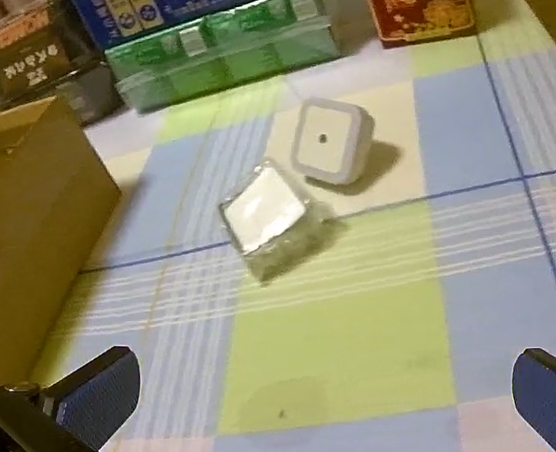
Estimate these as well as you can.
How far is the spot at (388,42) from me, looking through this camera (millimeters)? The depth is 597 millimeters.
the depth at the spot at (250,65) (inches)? That's 25 inches.
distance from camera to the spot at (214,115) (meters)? Around 0.64 meters.
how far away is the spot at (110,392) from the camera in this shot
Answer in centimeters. Maybe 11 centimeters.
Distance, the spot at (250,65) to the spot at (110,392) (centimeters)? Around 57 centimeters.
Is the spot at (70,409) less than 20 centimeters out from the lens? Yes
